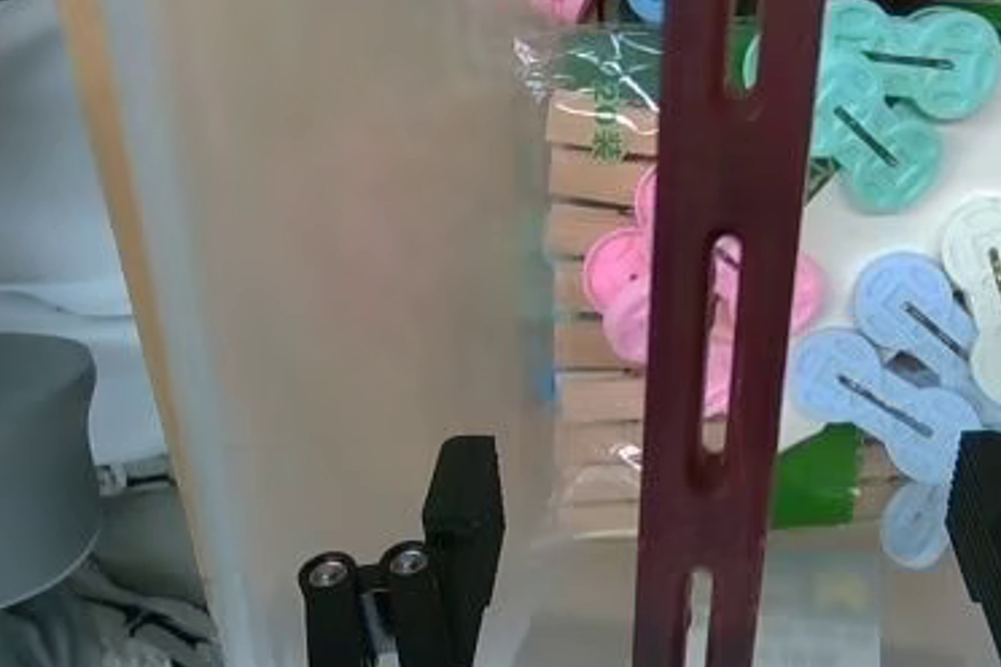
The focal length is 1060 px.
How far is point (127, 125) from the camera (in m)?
0.161
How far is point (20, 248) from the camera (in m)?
0.518
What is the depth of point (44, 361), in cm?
43.9
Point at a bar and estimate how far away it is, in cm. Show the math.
Pixel: (741, 116)
Edges: (657, 200), (800, 208)
Apparent size = √((800 - 657)² + (208 - 200)²) = 143 px
Physical size ≈ 1.6 cm
Distance = focal length · physical size / apparent size = 1060 · 1.6 / 143 = 11.9 cm
